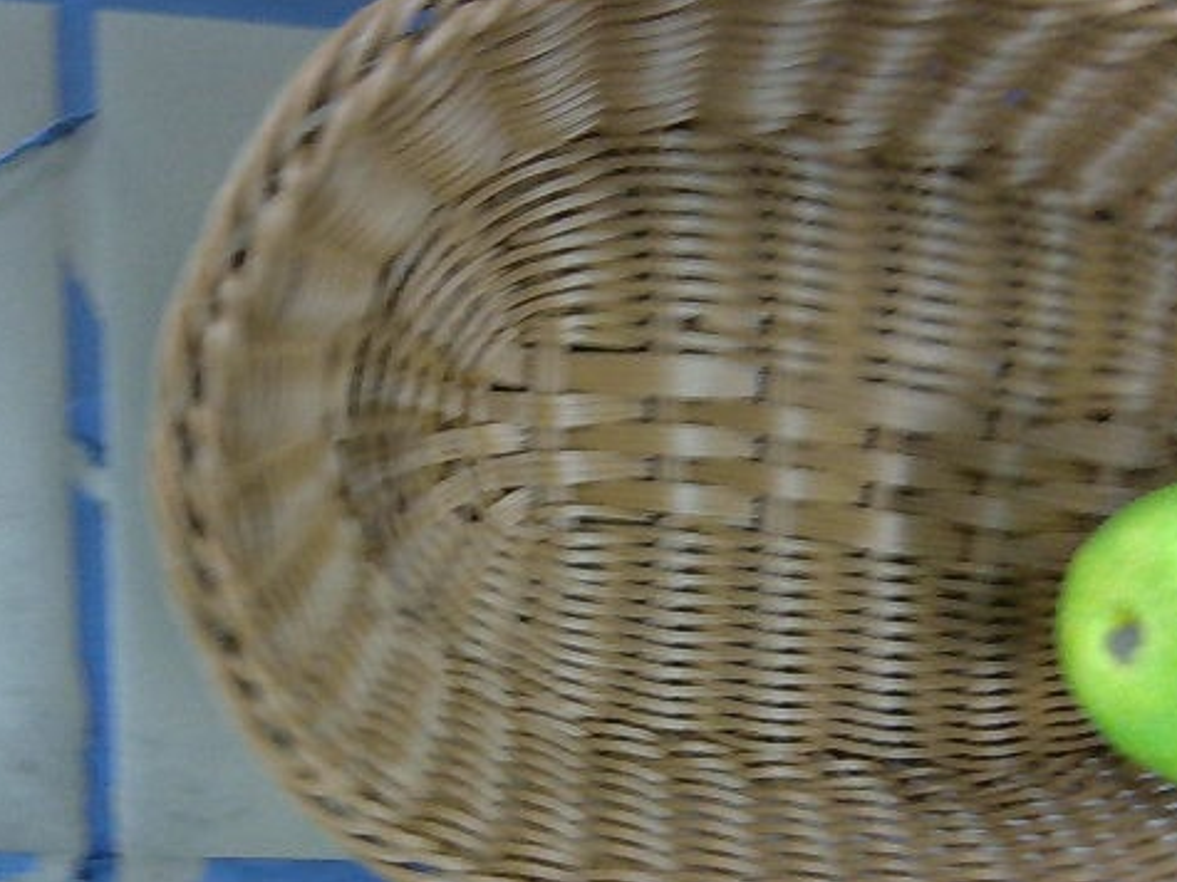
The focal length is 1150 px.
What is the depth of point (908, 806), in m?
0.32
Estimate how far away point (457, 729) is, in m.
0.30
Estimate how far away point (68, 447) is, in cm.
30.0
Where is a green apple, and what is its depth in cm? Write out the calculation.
Location: (1158, 593)
Opposite edges: (1154, 491), (1154, 769)
Size in pixels = 769 − 491 = 278 px
Physical size ≈ 6.8 cm
Distance = focal length × physical size ÷ size in pixels = 1150 × 6.8 ÷ 278 = 28.1 cm
